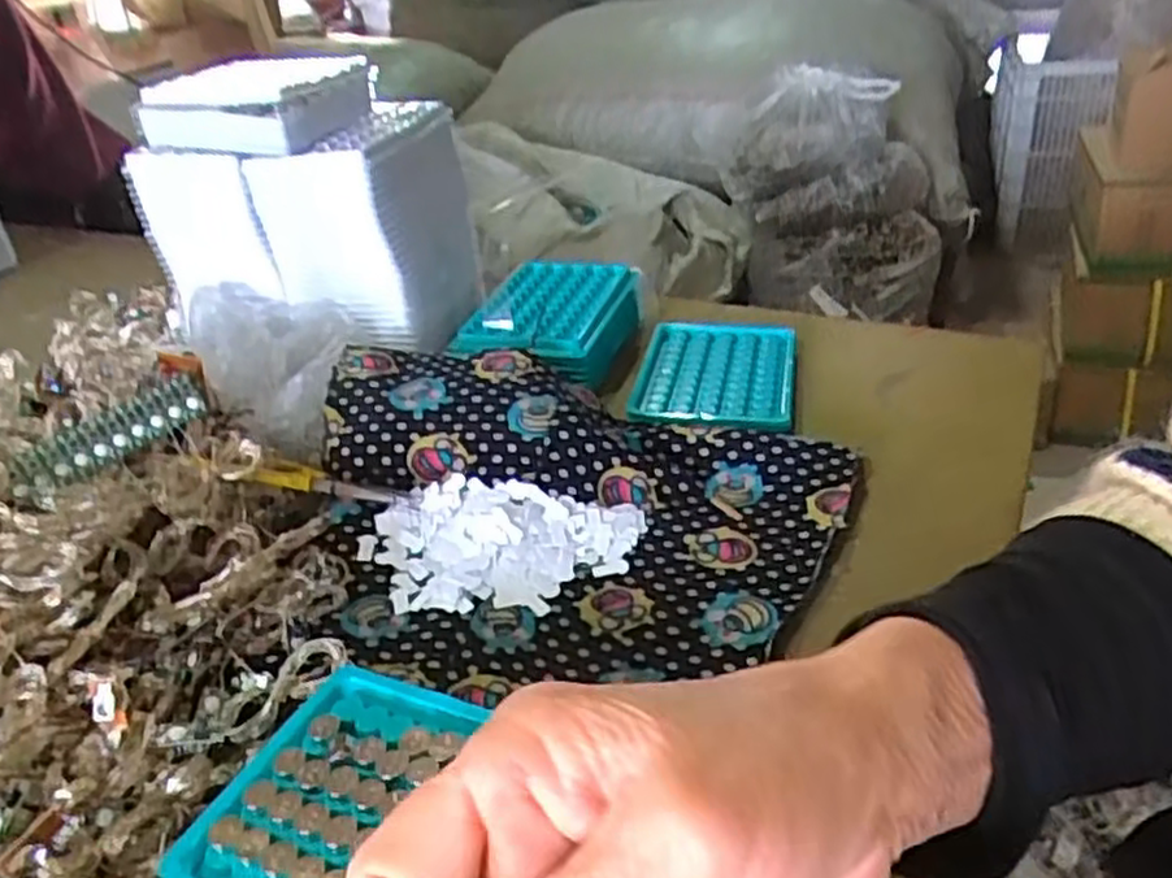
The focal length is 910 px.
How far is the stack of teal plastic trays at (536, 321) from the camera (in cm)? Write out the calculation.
Opposite edges: (458, 329), (639, 328)
True span ≈ 12.4 cm
Span in the image = sqrt((639 - 458)^2 + (329 - 328)^2) = 181 px
Depth = focal length * true span / span in the image = 910 * 12.4 / 181 = 62.3 cm
